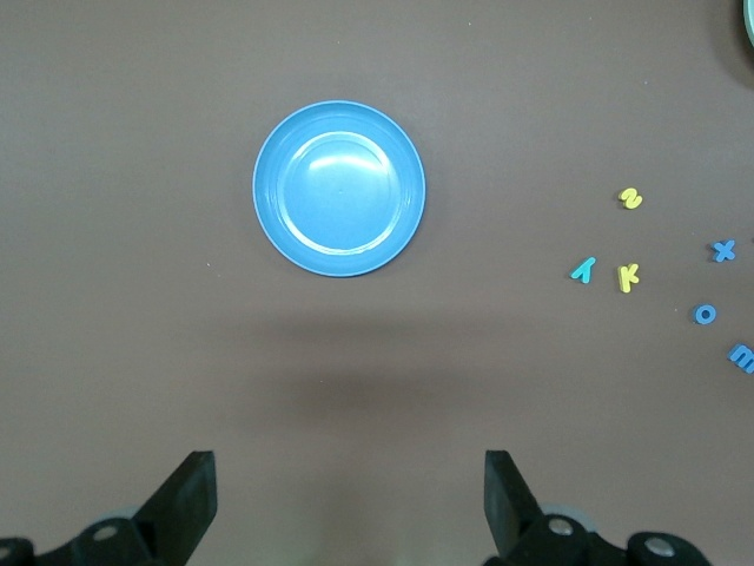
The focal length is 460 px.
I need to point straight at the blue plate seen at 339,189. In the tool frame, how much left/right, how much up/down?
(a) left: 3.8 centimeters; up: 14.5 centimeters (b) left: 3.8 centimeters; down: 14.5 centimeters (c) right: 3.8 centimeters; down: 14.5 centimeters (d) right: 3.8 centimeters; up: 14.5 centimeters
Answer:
(a) left: 3.8 centimeters; up: 14.5 centimeters
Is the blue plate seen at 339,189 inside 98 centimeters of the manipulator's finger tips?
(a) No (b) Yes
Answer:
(b) Yes
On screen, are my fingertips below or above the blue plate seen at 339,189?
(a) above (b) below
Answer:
(b) below
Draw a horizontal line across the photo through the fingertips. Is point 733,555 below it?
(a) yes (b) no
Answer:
(a) yes
